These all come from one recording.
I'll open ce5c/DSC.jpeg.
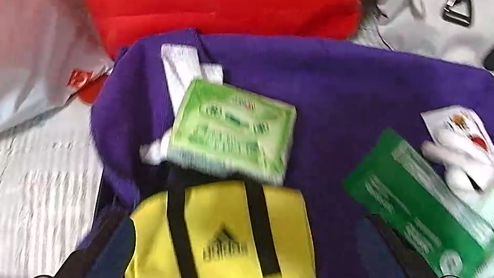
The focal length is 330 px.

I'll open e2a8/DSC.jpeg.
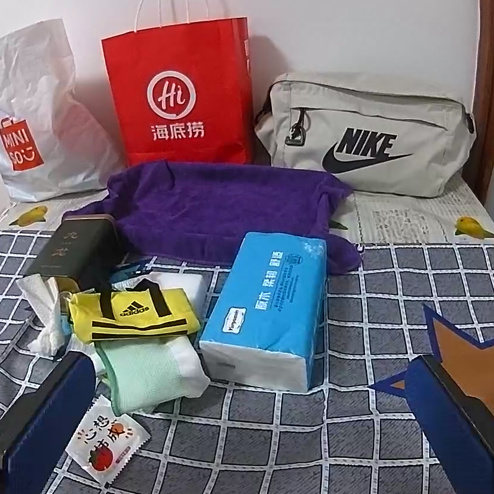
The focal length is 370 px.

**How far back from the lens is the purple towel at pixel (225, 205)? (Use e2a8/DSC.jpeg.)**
549 millimetres

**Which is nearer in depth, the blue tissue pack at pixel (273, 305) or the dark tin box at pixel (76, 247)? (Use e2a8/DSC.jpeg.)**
the blue tissue pack

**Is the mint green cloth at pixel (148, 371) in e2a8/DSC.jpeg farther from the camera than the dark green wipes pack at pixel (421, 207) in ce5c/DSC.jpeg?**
yes

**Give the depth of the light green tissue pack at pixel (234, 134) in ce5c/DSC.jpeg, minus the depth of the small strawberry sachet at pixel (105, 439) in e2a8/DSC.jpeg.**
-64 millimetres

